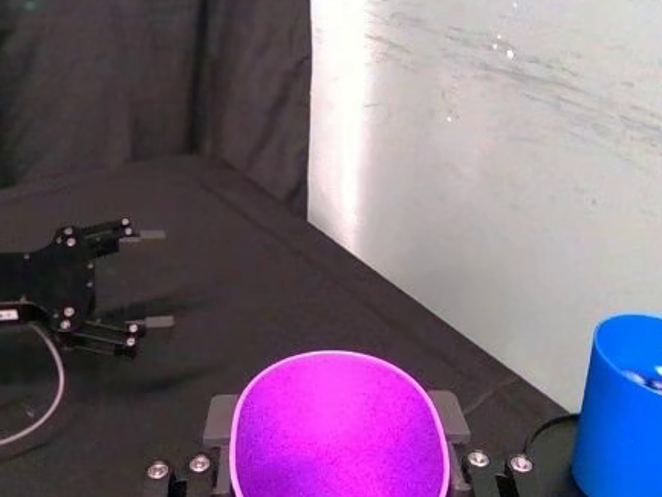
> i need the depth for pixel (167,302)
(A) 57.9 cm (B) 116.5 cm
A
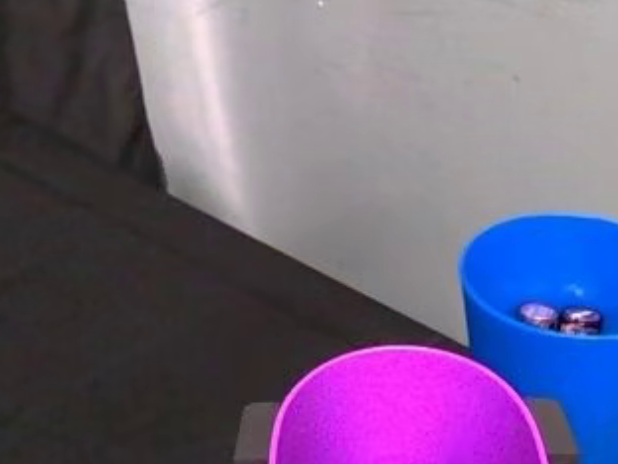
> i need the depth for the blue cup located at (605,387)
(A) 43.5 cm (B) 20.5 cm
B
